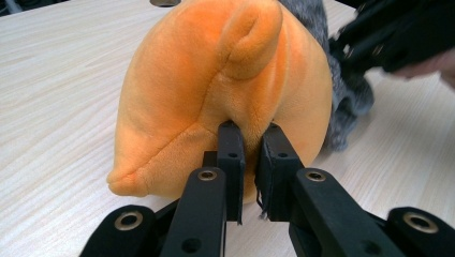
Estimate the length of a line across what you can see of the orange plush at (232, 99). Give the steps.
Actual span ≈ 11.2 cm
Endpoints: (121, 93), (331, 105)
Span in pixels = sqrt((331 - 121)^2 + (105 - 93)^2) = 210 px
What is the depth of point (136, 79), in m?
0.101
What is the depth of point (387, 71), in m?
0.149
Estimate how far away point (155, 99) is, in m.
0.098
